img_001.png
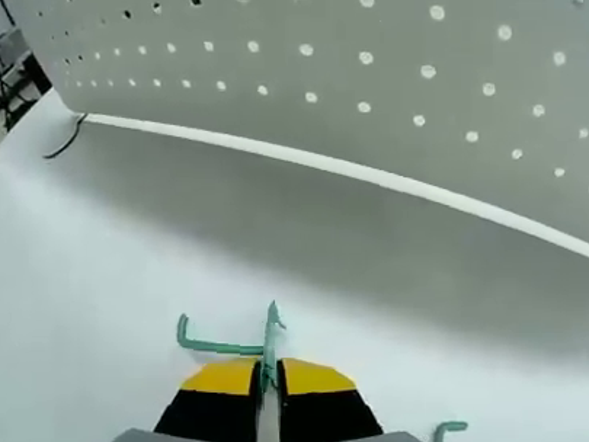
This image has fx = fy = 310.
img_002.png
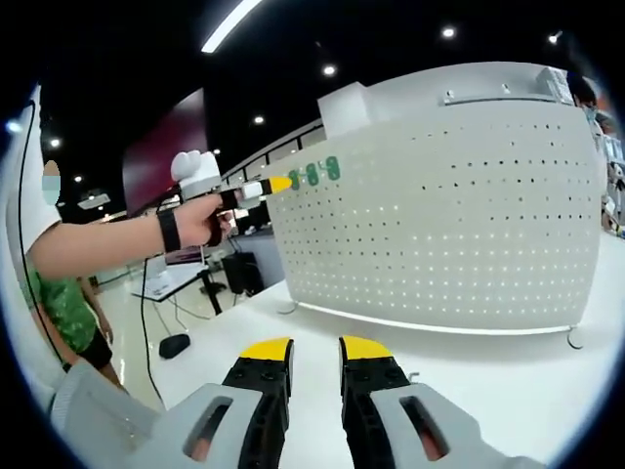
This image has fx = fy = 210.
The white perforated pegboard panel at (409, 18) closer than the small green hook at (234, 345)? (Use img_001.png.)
yep

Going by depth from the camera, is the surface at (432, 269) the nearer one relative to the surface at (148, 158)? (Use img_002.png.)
yep

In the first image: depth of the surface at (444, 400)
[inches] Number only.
4

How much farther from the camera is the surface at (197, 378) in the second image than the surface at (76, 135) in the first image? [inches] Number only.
2

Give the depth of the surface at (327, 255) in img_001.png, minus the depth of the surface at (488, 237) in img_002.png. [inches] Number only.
-3

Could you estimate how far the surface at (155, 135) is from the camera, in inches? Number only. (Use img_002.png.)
22

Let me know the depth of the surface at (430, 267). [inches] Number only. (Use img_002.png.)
12

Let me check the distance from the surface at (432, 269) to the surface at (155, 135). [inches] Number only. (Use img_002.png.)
39

